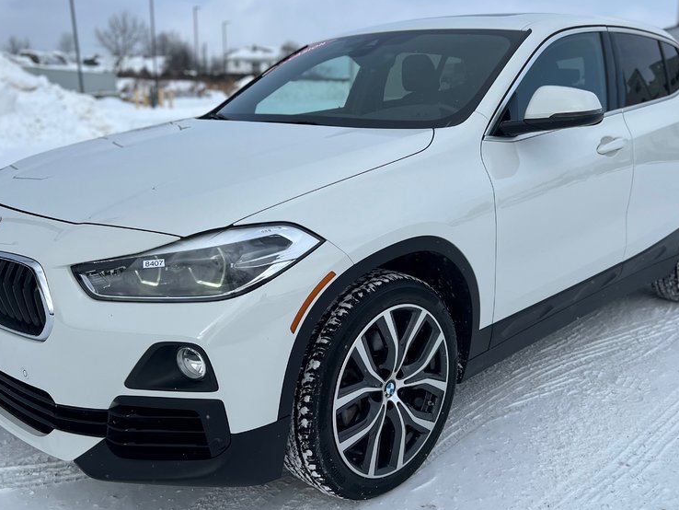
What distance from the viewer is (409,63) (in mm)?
3287

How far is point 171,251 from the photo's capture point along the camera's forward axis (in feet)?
6.71

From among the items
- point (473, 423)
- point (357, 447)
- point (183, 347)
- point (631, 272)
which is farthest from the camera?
point (631, 272)

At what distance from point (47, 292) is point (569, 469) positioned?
1.94m

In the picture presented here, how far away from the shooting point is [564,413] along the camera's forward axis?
3111 mm

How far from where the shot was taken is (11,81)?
13.5m

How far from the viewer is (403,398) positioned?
256cm

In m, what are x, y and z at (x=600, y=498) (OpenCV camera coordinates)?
(0.91, 0.85, 2.52)

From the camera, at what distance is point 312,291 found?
2.13 meters

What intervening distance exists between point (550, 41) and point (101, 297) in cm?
228

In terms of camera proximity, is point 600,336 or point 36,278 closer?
point 36,278

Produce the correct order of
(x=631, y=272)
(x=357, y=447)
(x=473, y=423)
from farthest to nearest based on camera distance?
1. (x=631, y=272)
2. (x=473, y=423)
3. (x=357, y=447)

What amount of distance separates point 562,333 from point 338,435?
2.09 m

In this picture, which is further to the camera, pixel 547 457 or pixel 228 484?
pixel 547 457

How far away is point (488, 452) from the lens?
2.82 metres

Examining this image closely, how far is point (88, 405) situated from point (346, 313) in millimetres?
807

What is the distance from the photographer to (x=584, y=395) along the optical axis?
3.27 m

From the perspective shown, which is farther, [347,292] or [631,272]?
[631,272]

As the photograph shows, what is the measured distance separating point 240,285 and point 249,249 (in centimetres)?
11

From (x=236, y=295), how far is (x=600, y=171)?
6.38ft

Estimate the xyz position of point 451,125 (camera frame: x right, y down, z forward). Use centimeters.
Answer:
(42, -49, 273)

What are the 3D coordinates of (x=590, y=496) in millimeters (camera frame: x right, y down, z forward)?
(879, 846, 2533)

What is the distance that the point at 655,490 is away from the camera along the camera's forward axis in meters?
2.56
